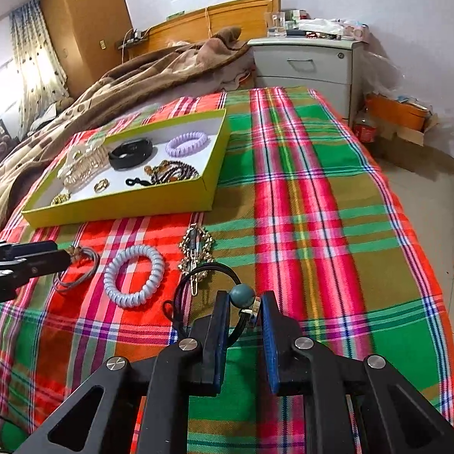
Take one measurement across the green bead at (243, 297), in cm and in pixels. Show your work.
Real span ≈ 1.3 cm
Endpoints: (233, 287), (251, 305)
Span in pixels = √((251 − 233)² + (305 − 287)²) = 25 px
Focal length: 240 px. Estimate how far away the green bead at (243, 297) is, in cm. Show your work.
Distance from the camera = focal length × real span ÷ span in pixels = 240 × 1.3 ÷ 25 = 12.5 cm
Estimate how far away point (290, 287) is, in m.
0.14
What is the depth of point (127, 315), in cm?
14.5
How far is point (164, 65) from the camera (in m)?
0.91
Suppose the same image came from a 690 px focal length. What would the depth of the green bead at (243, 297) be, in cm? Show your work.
Distance from the camera = focal length × real span ÷ span in pixels = 690 × 1.3 ÷ 25 = 35.9 cm
